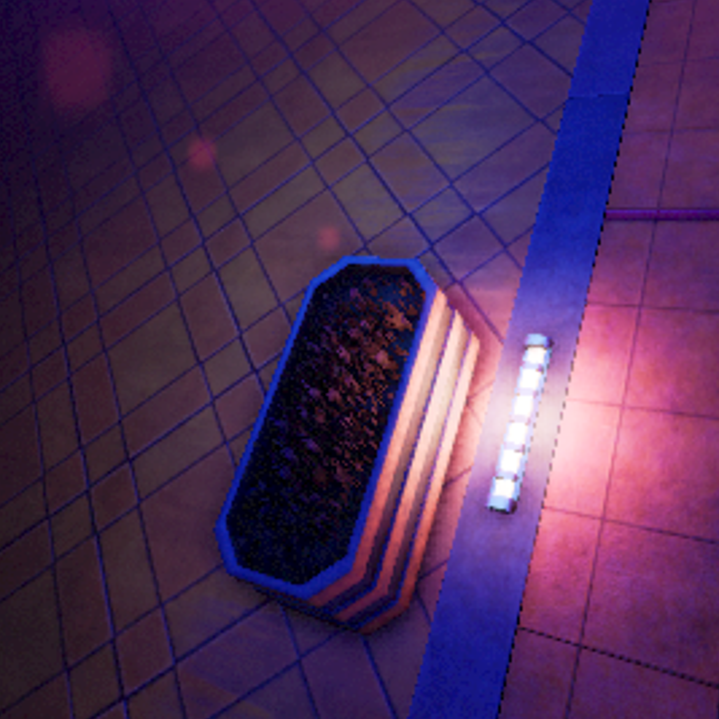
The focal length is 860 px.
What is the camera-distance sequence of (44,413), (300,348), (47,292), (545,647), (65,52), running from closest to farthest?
(545,647)
(300,348)
(44,413)
(47,292)
(65,52)

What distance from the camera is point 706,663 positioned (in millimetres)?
4907

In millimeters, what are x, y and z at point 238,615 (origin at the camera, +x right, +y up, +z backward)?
(-865, -1677, -6246)

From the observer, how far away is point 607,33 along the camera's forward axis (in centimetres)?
711

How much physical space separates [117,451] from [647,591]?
4339 millimetres

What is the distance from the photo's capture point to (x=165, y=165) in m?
9.22

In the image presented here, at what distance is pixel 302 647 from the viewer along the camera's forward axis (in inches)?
233

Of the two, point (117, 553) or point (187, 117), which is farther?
point (187, 117)

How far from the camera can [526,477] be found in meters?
5.73

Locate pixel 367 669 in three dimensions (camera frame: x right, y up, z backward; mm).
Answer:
(8, -1799, -5676)

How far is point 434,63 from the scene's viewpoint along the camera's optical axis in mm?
7955

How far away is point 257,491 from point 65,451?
10.4 feet

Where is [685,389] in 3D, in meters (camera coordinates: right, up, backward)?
(1.94, -0.12, -5.55)

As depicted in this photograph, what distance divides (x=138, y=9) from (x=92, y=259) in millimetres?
4610

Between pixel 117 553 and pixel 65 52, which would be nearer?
pixel 117 553

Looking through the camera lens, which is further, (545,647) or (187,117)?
(187,117)

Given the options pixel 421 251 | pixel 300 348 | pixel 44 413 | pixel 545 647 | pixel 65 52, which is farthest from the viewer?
pixel 65 52

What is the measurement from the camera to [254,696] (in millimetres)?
5929

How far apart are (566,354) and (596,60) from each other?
2.70 meters

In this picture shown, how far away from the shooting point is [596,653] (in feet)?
16.9

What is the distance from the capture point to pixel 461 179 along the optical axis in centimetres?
713

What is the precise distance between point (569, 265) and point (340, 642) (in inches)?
116

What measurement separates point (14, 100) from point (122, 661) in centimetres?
863
